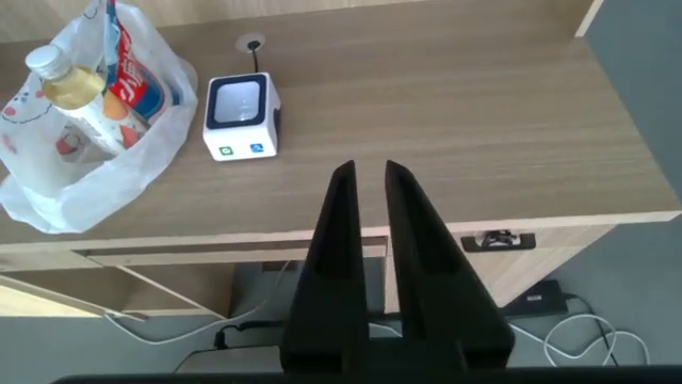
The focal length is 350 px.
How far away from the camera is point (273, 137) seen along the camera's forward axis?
1.609ft

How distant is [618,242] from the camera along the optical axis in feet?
3.595

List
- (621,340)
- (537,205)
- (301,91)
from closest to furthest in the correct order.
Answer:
(537,205)
(301,91)
(621,340)

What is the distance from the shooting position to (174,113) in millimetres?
536

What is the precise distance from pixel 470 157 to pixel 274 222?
0.277m

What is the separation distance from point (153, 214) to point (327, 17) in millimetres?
471

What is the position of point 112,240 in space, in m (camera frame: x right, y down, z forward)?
(-0.302, 0.067, 0.458)

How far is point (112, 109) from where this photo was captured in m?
0.479

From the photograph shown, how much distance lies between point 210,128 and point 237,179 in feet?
0.252

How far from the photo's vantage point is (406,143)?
1.621 feet

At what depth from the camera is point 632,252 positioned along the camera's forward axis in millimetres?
1077

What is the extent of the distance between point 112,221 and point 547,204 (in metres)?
0.569

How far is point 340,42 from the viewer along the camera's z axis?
62.3cm

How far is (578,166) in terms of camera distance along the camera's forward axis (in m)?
0.456

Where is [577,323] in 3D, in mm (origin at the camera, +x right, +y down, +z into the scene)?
(668, 378, 973)

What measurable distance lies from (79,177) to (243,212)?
245 millimetres

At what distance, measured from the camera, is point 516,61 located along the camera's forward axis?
56.3cm

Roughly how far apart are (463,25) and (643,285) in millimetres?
978

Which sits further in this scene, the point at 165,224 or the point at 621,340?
the point at 621,340

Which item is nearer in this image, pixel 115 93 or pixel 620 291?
pixel 115 93

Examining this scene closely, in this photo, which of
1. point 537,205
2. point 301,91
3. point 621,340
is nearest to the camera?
point 537,205

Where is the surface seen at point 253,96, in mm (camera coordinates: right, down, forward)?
(-123, -132, 492)

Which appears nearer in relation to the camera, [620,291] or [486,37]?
[486,37]
